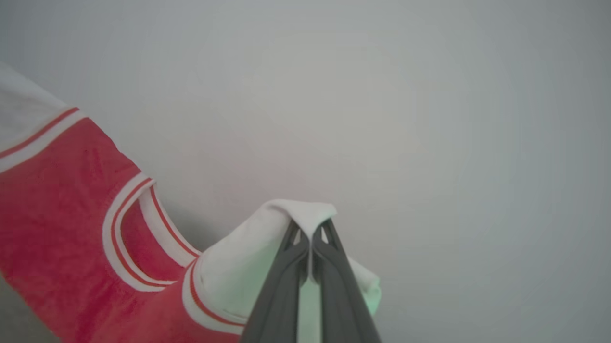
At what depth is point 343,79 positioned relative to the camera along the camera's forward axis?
0.290m

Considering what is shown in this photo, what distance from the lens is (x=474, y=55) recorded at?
235mm

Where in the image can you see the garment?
(59,219)

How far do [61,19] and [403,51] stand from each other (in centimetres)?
50.4

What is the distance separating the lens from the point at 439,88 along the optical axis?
0.258 metres

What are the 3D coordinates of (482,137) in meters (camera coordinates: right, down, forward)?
(0.192, -0.037, 0.259)

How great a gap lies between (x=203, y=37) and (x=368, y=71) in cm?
21.9

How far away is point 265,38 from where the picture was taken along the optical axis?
0.296 meters

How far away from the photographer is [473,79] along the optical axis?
243 mm

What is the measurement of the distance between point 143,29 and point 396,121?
1.197ft

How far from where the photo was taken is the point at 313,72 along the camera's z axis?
0.981ft

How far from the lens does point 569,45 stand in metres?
0.202

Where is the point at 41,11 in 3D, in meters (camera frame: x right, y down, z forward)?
(-0.407, -0.247, 0.341)

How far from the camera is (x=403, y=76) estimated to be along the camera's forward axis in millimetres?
266

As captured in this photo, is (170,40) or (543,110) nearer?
(543,110)

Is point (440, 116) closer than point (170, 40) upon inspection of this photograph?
Yes

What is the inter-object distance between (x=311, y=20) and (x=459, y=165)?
0.779 ft
